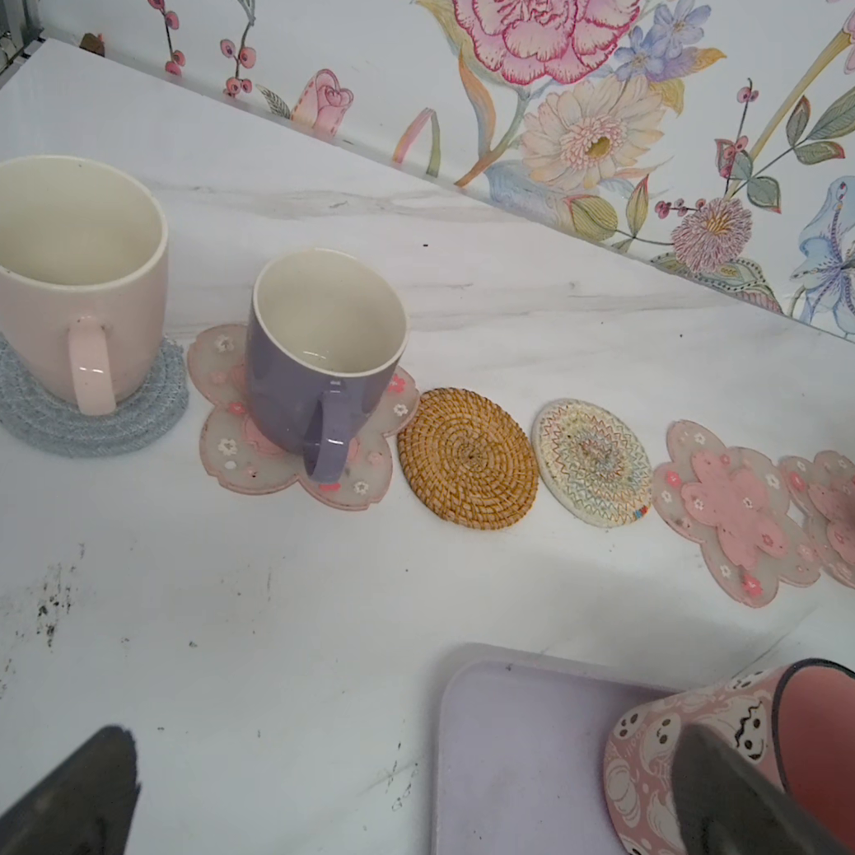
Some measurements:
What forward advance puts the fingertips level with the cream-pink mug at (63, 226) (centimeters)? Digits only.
23.7

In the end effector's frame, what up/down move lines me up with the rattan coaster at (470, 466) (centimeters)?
9.8 down

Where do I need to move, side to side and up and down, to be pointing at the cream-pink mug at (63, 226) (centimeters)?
16.8 to the left, 5.4 up

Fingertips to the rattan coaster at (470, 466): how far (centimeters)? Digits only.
29.9

